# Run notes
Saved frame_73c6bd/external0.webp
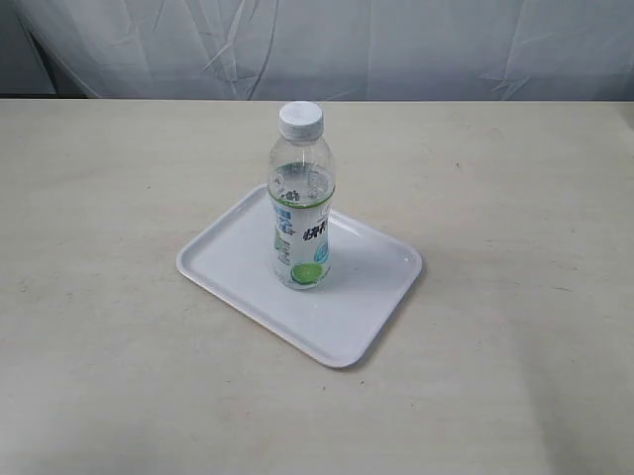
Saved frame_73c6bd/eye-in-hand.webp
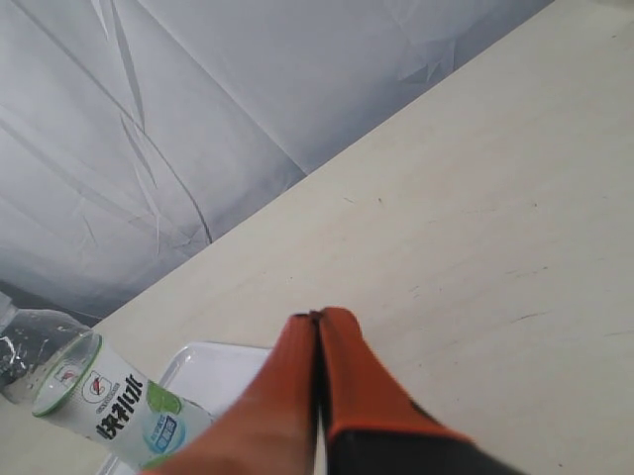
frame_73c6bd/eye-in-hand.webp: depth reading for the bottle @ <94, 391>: 33.9 centimetres
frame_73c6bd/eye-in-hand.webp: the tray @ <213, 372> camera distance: 51.6 centimetres
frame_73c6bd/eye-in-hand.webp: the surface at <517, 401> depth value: 29.0 centimetres
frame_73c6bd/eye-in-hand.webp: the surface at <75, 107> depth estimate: 73.0 centimetres
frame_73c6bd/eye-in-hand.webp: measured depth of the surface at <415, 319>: 38.5 centimetres
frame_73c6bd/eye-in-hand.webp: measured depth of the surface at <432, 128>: 57.6 centimetres
